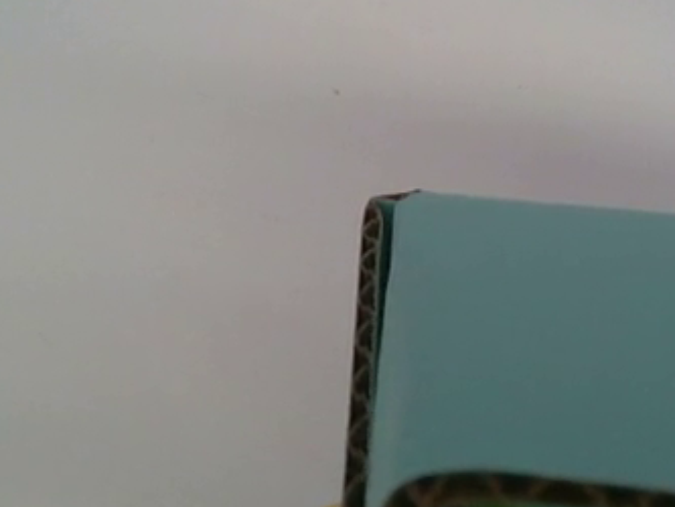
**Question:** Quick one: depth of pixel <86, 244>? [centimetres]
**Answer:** 26.7 centimetres

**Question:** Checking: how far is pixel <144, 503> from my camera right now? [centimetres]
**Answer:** 22.6 centimetres

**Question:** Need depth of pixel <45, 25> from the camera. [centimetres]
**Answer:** 31.4 centimetres

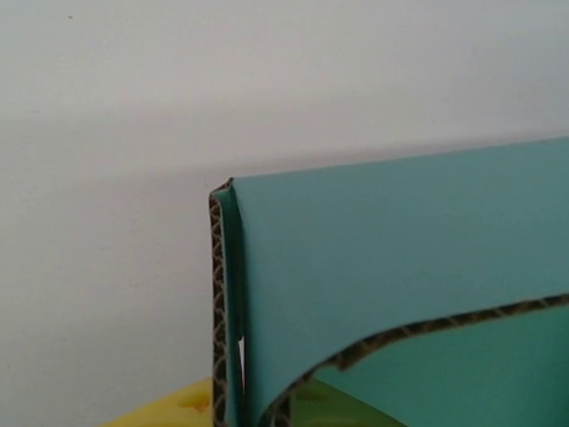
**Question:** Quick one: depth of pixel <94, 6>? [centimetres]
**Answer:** 24.6 centimetres

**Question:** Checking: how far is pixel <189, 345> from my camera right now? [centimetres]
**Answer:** 15.3 centimetres

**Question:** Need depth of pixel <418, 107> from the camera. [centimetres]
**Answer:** 22.5 centimetres

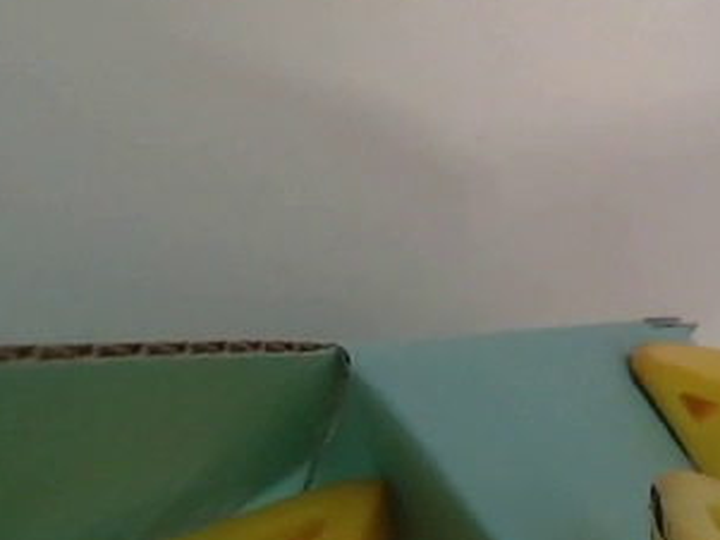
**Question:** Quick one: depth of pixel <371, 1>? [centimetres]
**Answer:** 26.2 centimetres

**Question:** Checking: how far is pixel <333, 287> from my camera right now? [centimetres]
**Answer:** 26.1 centimetres

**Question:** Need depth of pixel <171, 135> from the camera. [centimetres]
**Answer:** 21.3 centimetres

